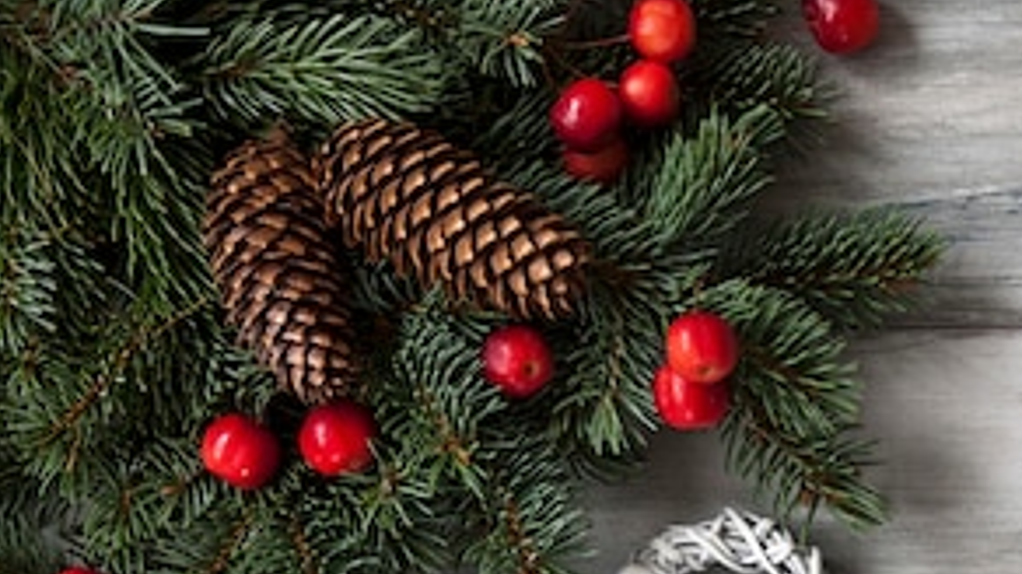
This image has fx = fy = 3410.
**Question:** How far is it from the spot at pixel x=810, y=236 over to the pine cone located at x=281, y=267?
**Answer:** roughly 16 centimeters

**Question:** At what distance from the camera does the pine cone located at x=281, y=267 appear?
**Answer:** roughly 102 centimeters

**Question:** How far does the spot at pixel x=964, y=428 lie from the point of view of this shot?
**Answer:** roughly 111 centimeters

**Question:** What is the depth value of the spot at pixel x=757, y=253?
**Answer:** roughly 108 centimeters

**Question:** Distance of the spot at pixel x=183, y=89 from the lens?
**Answer:** roughly 103 centimeters

**Question:** Tell me how far it is between the spot at pixel x=964, y=428 and the spot at pixel x=757, y=253.
**Answer:** roughly 9 centimeters

